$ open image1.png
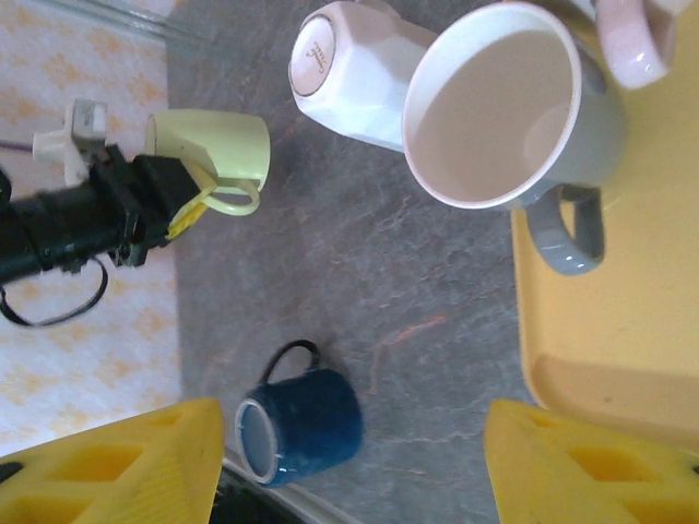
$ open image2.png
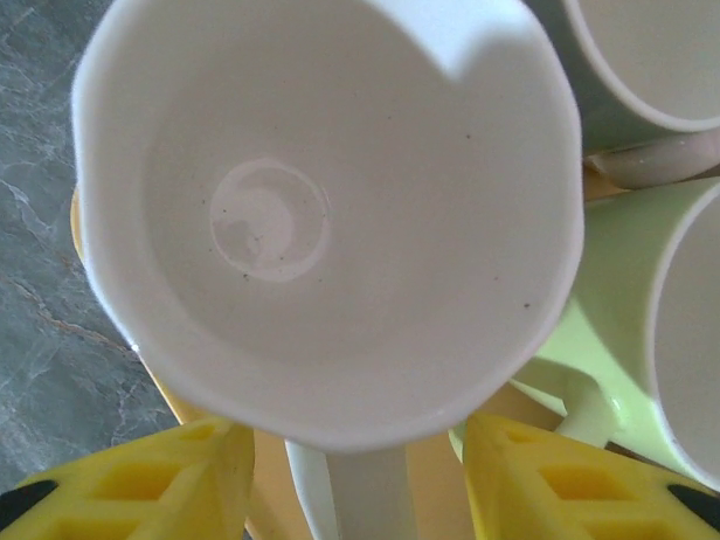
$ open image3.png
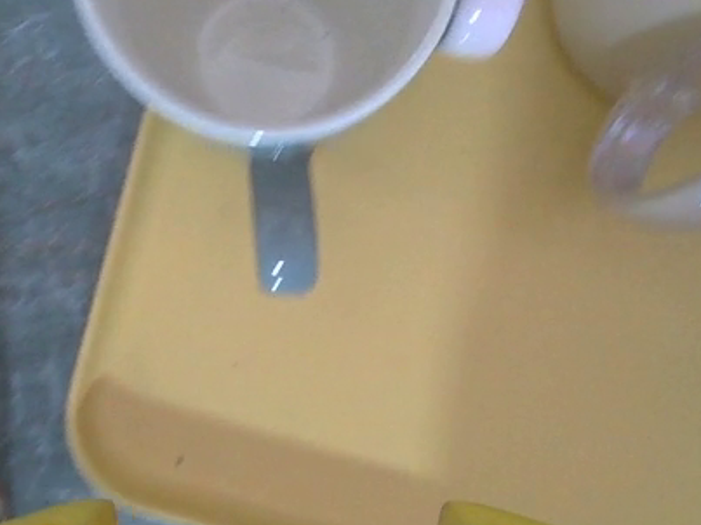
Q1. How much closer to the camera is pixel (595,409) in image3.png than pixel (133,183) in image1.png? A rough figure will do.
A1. 75 millimeters

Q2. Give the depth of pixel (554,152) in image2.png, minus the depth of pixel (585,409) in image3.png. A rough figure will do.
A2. -170 millimeters

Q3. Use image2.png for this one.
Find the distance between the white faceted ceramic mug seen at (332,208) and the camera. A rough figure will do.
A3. roughly 126 millimeters

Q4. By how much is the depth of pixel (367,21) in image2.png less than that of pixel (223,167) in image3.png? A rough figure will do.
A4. 148 millimeters

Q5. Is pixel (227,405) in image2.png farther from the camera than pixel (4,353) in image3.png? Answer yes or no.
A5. no

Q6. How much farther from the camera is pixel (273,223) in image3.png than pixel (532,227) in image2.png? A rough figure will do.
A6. 66 millimeters

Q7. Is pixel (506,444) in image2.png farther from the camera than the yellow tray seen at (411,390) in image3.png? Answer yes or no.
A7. no

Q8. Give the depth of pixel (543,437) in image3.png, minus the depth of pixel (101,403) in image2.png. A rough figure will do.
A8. 90 millimeters

